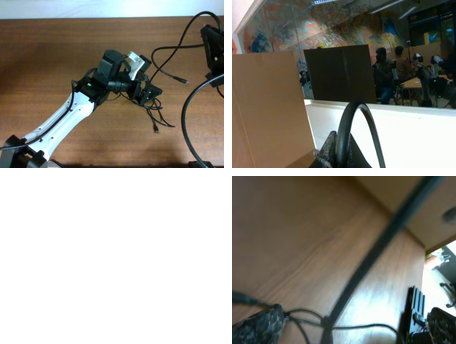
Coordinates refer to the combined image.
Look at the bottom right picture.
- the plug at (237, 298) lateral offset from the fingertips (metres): left by 0.207
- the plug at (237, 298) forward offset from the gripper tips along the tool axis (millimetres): 130
